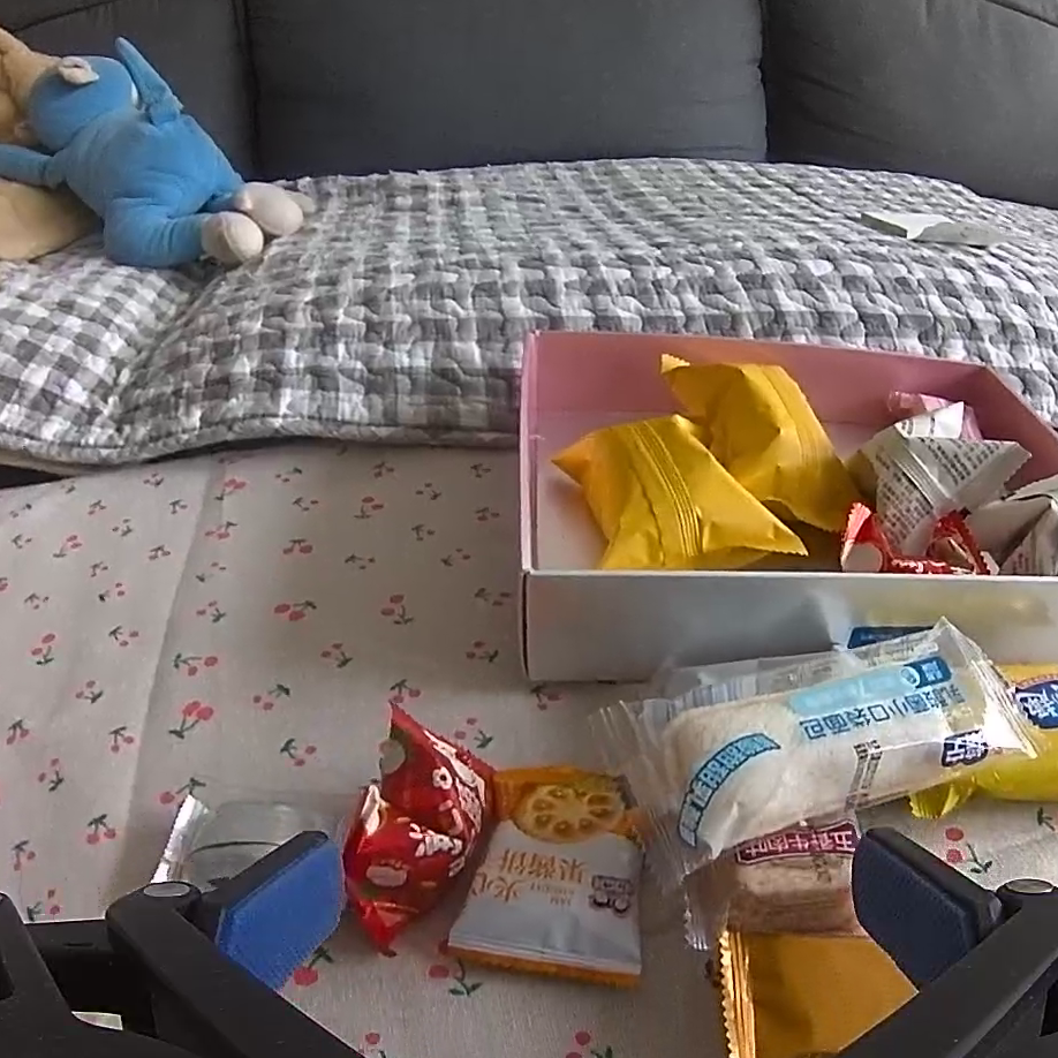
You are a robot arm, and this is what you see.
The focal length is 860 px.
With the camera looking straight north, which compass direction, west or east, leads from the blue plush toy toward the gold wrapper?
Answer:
East
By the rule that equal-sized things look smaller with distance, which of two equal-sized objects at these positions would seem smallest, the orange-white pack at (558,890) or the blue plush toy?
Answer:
The blue plush toy
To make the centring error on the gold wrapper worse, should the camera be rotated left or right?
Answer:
Left
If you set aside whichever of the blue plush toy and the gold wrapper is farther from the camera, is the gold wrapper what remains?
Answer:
Yes
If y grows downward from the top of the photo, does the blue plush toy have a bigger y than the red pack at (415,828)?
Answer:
No
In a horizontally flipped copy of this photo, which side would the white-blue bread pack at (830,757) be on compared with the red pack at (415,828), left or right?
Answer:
Left
